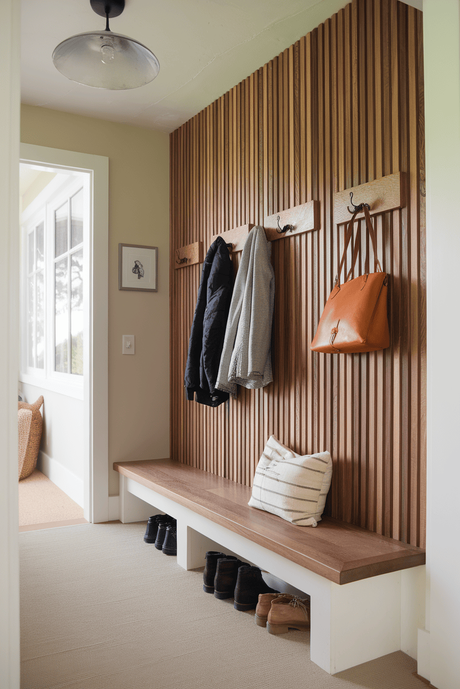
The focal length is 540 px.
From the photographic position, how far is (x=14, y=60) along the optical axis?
2.77ft

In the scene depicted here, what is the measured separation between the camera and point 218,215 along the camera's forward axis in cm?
313

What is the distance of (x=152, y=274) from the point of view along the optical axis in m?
3.61

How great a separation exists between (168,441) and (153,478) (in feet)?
2.32

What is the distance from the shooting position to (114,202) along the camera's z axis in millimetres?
3494

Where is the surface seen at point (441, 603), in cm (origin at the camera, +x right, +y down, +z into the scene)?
(66, 81, 169)

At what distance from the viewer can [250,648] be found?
191 cm

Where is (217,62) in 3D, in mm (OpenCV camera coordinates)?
(-64, -1441, 2762)

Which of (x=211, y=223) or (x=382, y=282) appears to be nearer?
(x=382, y=282)

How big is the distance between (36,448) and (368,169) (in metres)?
3.80

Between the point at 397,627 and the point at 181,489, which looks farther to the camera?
the point at 181,489

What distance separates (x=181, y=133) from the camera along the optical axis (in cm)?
356

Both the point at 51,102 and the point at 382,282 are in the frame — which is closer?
the point at 382,282

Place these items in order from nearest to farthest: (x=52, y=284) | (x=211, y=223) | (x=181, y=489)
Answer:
(x=181, y=489), (x=211, y=223), (x=52, y=284)

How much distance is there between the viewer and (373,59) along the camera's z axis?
81.5 inches

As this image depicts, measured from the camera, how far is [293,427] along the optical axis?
2.50m

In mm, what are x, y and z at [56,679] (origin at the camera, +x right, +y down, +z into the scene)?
(-550, 1067, 1718)

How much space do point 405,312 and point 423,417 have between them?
373 mm

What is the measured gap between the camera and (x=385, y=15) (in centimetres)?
201

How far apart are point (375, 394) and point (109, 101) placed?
2.36 meters

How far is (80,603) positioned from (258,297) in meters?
1.53

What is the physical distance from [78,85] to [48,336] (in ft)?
7.78

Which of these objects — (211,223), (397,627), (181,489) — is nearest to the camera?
(397,627)
